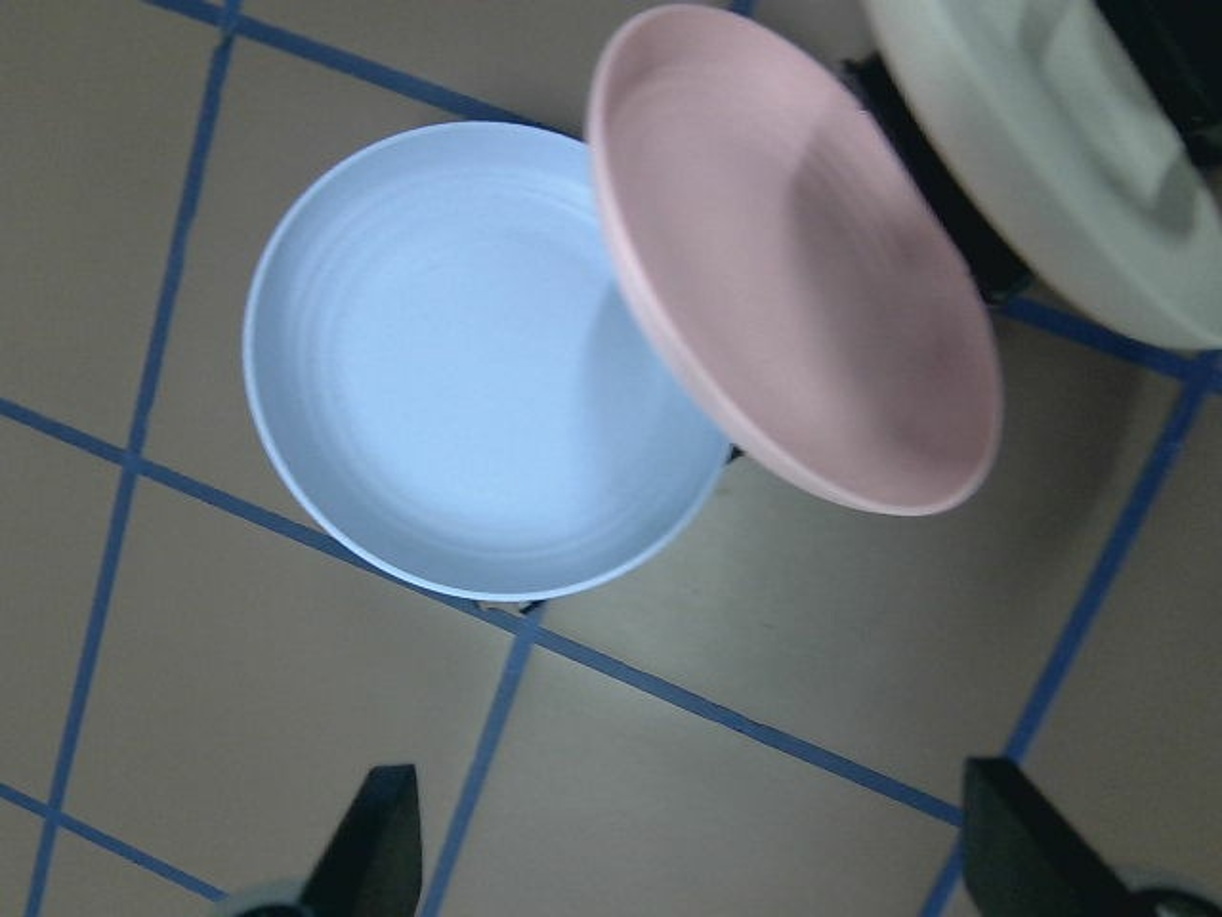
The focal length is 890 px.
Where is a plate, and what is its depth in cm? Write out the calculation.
Location: (464, 405)
Opposite edges: (357, 155), (566, 590)
Apparent size = sqrt((566 - 357)**2 + (590 - 155)**2) = 483 px
Real size ~ 19.3 cm
Distance from the camera = focal length * real size / apparent size = 890 * 19.3 / 483 = 35.6 cm
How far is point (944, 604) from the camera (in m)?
0.423
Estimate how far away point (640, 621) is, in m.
0.450
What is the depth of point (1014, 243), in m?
0.253
